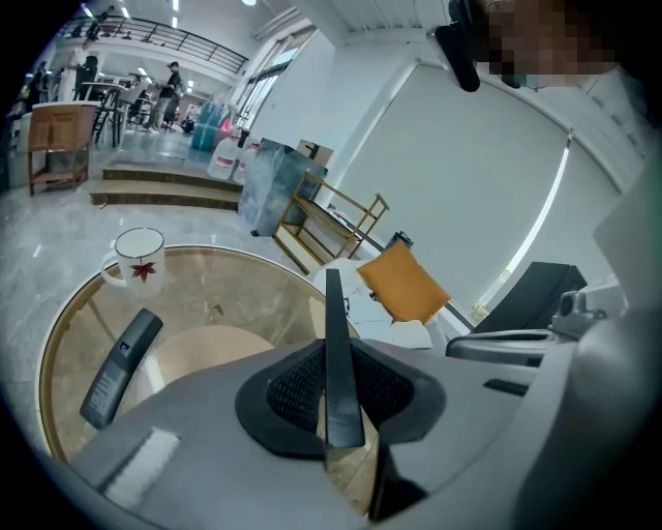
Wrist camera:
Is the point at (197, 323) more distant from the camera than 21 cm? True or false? True
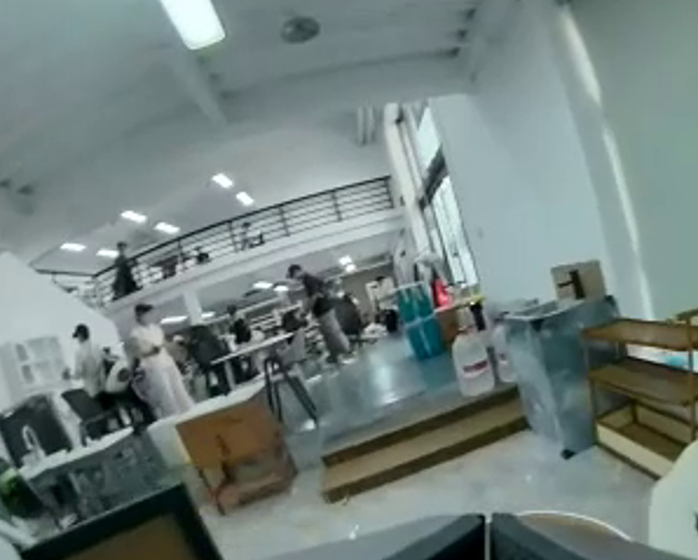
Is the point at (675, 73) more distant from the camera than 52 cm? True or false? True
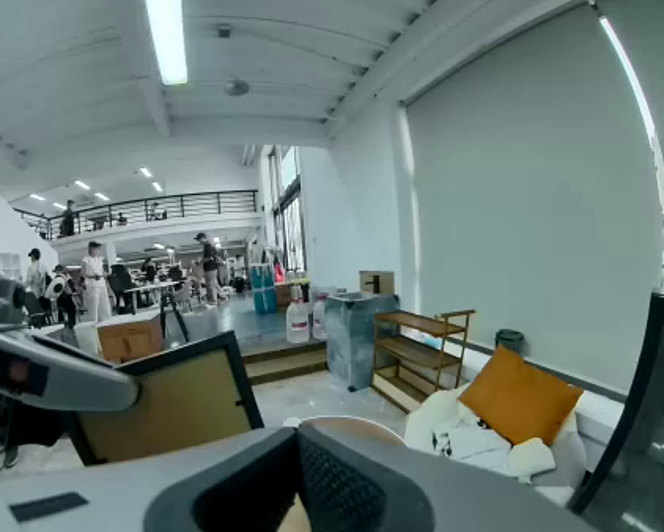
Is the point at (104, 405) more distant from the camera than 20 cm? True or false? False
